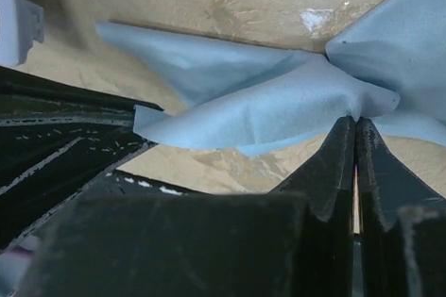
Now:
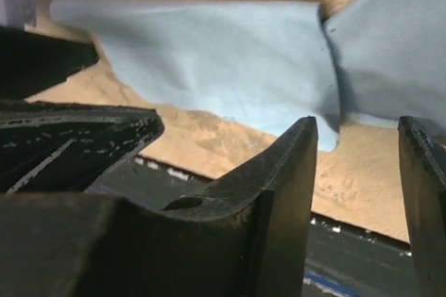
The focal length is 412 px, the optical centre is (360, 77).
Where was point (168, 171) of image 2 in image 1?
[161, 188]
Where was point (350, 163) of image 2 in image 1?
hidden
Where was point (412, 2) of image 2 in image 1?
[420, 17]
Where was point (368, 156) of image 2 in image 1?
hidden
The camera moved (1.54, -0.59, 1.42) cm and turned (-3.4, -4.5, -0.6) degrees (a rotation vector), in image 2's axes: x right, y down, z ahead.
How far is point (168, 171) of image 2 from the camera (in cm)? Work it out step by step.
In image 1: (161, 188)
Lens distortion: small
Corrected for the turn = (161, 188) rotated by (3.4, 4.5, 0.6) degrees = (201, 157)
Disparity in x = 201 - 168 = 33 px
Pixels from centre = 201 - 360 = -159 px
Depth = (focal length · move right - pixels from centre · move ahead) / disparity = (412 · 1.54 - (-159) · 1.42) / 33 = (634.48 - (-225.78)) / 33 = 860.26 / 33 = 26.1 cm
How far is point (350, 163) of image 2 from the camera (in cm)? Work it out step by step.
In image 1: hidden, so can't triangulate
Estimated depth ≈ 17.9 cm
